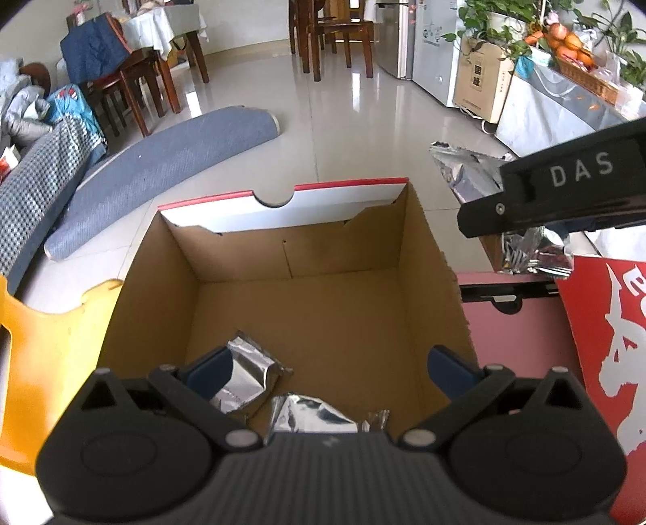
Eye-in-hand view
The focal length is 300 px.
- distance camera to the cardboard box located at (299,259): 0.31 m
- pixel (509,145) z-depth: 1.01 m
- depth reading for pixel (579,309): 0.24 m
